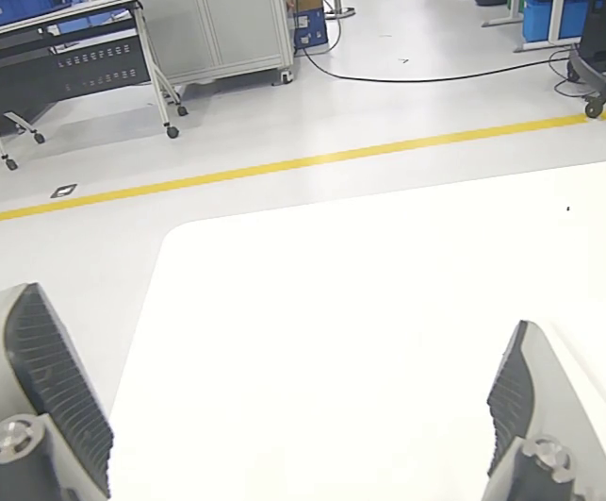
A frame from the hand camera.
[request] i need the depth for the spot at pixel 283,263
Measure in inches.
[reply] 17.6 in
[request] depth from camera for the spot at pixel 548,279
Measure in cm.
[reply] 37.9 cm
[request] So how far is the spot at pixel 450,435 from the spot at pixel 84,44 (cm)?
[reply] 317.7 cm
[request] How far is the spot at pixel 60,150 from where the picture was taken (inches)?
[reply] 113.9 in
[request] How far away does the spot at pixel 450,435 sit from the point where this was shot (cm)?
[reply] 28.5 cm
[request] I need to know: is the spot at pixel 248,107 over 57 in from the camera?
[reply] yes
